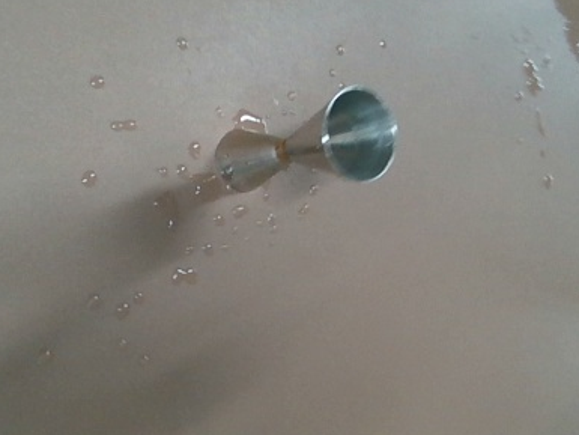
Could you tell me how far apart the point at (187, 48) and the jigger near (310, 145) really are? Report lengths in mm. Tell me briefly. The estimated distance from the jigger near (310, 145) to the point at (187, 48) is 118 mm.
Could you tell me how far apart the point at (119, 54) and the point at (436, 32) really are? Report lengths in mm. Tell me briefly. The estimated distance from the point at (436, 32) to the point at (119, 54) is 284 mm.
Could you tell me how far apart the point at (319, 179) and the point at (510, 68) really are? Report lengths in mm. Tell me briefly. The estimated distance from the point at (510, 68) to the point at (319, 179) is 261 mm.
Could you tell me how far apart the point at (346, 152) and the point at (379, 231) really are? Report lengths in mm. Tell me briefly. The estimated distance from the point at (379, 231) to the point at (346, 152) is 168 mm.
